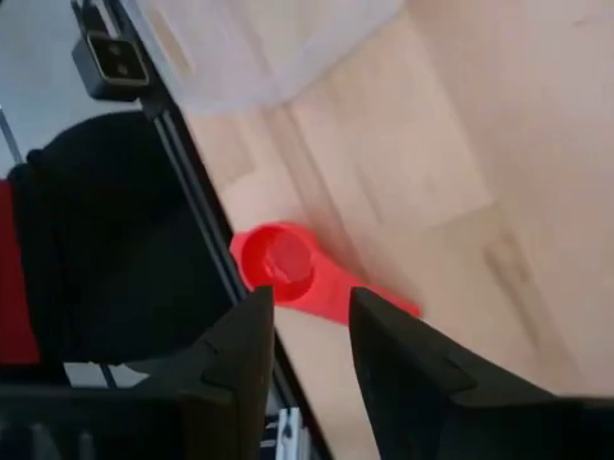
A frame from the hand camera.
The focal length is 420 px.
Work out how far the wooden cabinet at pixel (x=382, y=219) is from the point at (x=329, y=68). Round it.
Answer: There isn't a wooden cabinet in this view.
